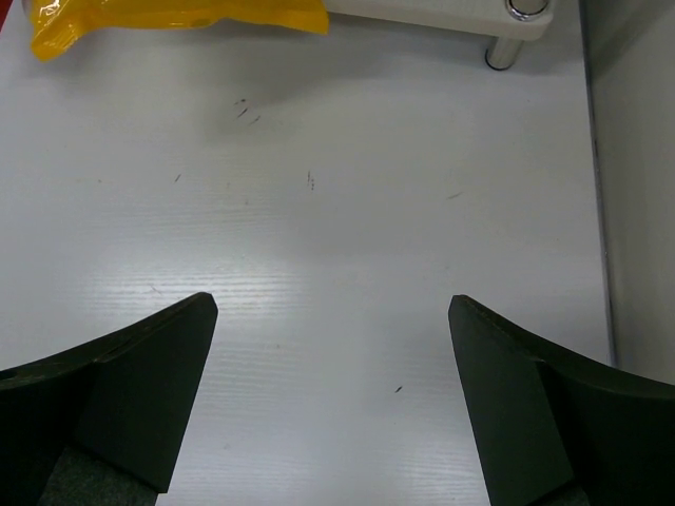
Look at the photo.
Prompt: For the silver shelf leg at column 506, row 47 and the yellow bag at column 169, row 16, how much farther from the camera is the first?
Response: 3.0 inches.

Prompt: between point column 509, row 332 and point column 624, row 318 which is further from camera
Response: Point column 624, row 318.

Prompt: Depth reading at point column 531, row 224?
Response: 13.1 inches.

